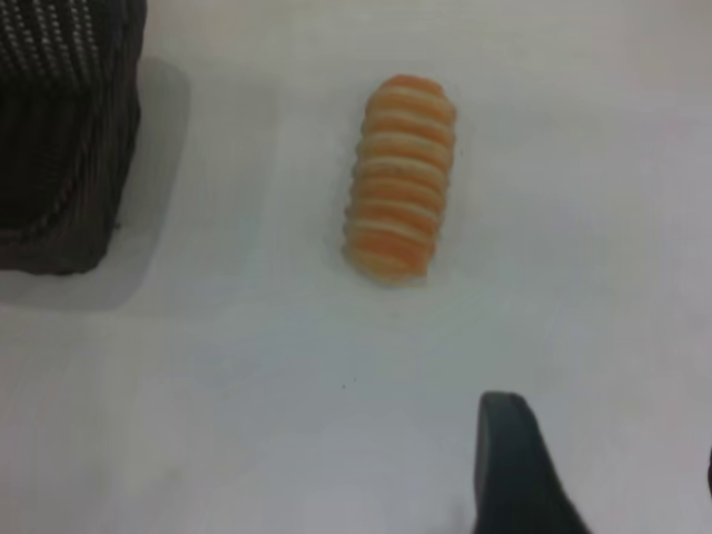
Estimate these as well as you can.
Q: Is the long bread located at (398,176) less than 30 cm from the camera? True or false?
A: false
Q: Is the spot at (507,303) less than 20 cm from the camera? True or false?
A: false
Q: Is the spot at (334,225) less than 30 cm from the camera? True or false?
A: false
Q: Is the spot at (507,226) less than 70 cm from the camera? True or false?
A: true
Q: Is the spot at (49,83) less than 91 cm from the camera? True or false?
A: true
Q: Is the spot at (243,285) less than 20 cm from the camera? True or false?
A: false
